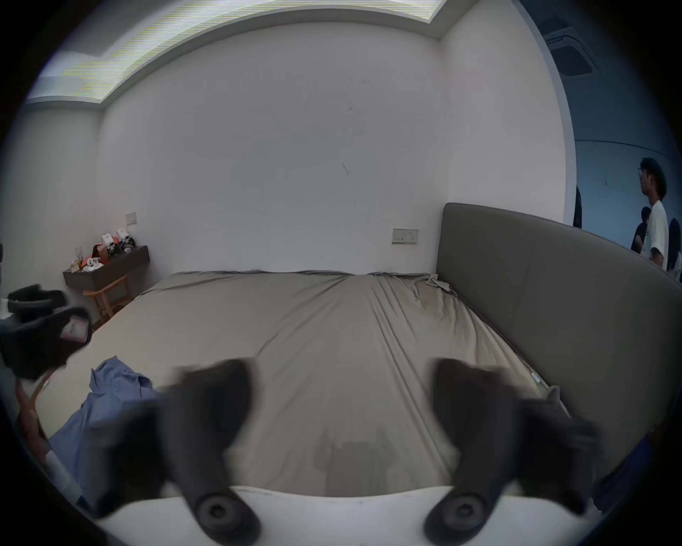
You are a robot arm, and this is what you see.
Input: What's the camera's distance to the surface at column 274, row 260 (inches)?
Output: 28 inches
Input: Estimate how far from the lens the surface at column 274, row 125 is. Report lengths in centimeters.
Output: 49 centimeters
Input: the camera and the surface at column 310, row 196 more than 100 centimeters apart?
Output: no
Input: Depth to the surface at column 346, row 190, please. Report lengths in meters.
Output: 0.59 meters
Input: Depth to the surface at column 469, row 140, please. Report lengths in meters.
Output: 0.47 meters
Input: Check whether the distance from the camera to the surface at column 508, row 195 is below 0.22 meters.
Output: no
